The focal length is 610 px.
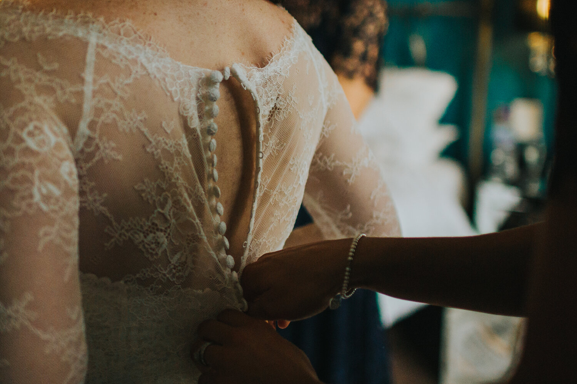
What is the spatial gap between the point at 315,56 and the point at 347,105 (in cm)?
10

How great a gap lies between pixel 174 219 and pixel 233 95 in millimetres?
149

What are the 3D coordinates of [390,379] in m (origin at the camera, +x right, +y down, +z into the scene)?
(0.30, 0.57, 1.93)

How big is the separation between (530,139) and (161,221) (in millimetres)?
3128

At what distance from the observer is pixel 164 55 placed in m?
0.59

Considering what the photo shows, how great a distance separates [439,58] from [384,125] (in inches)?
29.8

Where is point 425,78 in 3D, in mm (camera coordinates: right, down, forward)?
(761, -640, 3481)

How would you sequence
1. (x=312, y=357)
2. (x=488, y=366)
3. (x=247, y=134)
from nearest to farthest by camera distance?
(x=247, y=134)
(x=312, y=357)
(x=488, y=366)

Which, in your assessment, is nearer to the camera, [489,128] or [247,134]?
[247,134]

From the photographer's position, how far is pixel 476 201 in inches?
136

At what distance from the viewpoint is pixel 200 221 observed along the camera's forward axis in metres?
0.68

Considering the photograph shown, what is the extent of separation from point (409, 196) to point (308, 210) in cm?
209

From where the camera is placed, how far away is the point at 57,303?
1.81 feet

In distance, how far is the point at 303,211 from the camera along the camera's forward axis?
1687 millimetres

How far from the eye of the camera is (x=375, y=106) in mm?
3376

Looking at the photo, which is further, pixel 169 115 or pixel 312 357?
pixel 312 357

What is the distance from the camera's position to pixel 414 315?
312 cm

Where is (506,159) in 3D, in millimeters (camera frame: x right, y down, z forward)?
(1160, -183, 3402)

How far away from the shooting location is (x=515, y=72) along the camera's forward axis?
12.0ft

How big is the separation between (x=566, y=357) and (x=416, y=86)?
3172 mm

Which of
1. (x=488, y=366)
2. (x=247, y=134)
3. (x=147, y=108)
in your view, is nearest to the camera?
(x=147, y=108)

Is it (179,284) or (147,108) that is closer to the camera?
(147,108)

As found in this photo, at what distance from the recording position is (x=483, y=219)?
10.8ft
